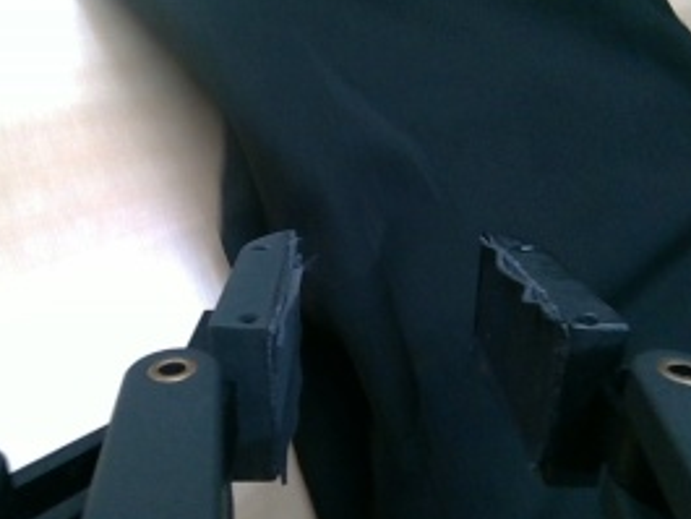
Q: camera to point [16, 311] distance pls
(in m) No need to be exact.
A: 0.12 metres from the camera.
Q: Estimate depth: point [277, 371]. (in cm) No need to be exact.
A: Close to 8 centimetres.
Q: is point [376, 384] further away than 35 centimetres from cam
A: Nope
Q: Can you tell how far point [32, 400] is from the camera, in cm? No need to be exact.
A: Point [32, 400] sits about 12 centimetres away.
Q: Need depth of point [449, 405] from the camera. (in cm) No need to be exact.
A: The camera is 16 centimetres from point [449, 405].
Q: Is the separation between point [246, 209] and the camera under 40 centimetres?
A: Yep
